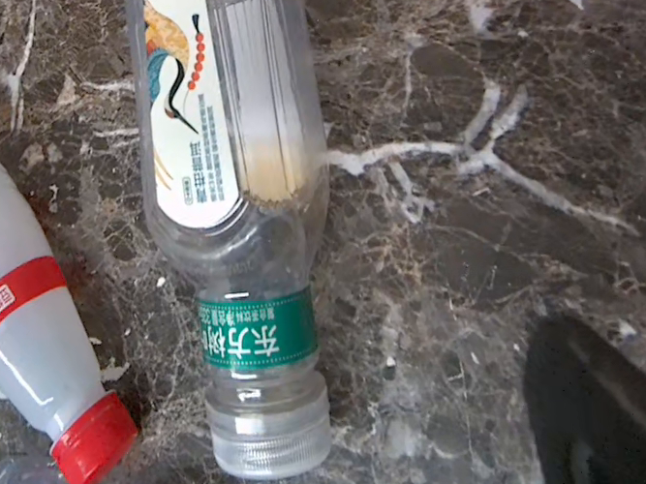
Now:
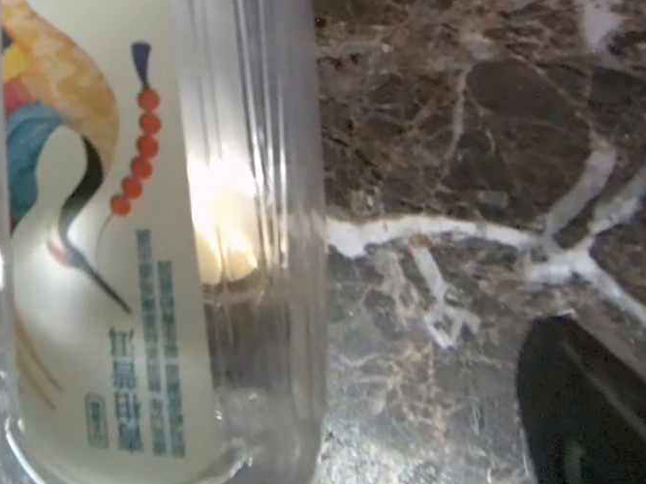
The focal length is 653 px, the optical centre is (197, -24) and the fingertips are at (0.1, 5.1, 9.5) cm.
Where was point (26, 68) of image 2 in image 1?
[154, 35]
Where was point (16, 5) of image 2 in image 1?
[149, 9]
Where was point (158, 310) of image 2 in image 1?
[208, 129]
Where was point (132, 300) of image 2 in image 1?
[197, 127]
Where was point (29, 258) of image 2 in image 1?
[157, 118]
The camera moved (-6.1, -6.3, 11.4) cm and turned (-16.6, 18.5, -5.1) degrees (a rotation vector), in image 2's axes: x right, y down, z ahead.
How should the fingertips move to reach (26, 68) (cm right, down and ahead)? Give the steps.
Match in image 1: (154, 35)
Lens distortion: small
Without the rotation = (154, 35) rotated by (16.6, -18.5, 5.1) degrees = (-71, -175)
Parallax in y = -175 − 68 = -243 px
Pixels from centre = -175 − (-24) = -151 px
Depth = (focal length × move down − pixels from centre × move ahead) ÷ parallax = (653 × (-6.3) − (-151) × 11.4) ÷ (-243) = (-4113.9 − (-1721.4)) ÷ (-243) = -2392.5 ÷ (-243) = 9.8 cm
Right of the camera = (x − centre x) × depth ÷ focal length = (26 − 197) × 9.8 ÷ 653 = -2.6 cm
Down from the camera = (y − centre y) × depth ÷ focal length = (68 − (-24)) × 9.8 ÷ 653 = 1.4 cm
Offset = (right, down, depth) − fingertips = (-2.6, 1.4, 9.8) − (0.1, 5.1, 9.5) = (-2.7, -3.7, 0.3) cm
Would closing now pinch that exact spot? no
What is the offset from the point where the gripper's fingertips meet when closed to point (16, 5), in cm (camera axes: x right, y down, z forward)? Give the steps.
Match in image 1: (149, 9)
Lens distortion: small
Without the rotation = (149, 9) rotated by (16.6, -18.5, 5.1) degrees = (-77, -205)
Parallax in y = -205 − 5 = -210 px
Pixels from centre = -205 − (-24) = -181 px
Depth = (focal length × move down − pixels from centre × move ahead) ÷ parallax = (653 × (-6.3) − (-181) × 11.4) ÷ (-210) = (-4113.9 − (-2063.4)) ÷ (-210) = -2050.5 ÷ (-210) = 9.8 cm
Right of the camera = (x − centre x) × depth ÷ focal length = (16 − 197) × 9.8 ÷ 653 = -2.7 cm
Down from the camera = (y − centre y) × depth ÷ focal length = (5 − (-24)) × 9.8 ÷ 653 = 0.4 cm
Offset = (right, down, depth) − fingertips = (-2.7, 0.4, 9.8) − (0.1, 5.1, 9.5) = (-2.8, -4.7, 0.3) cm
Would closing now pinch that exact spot? no
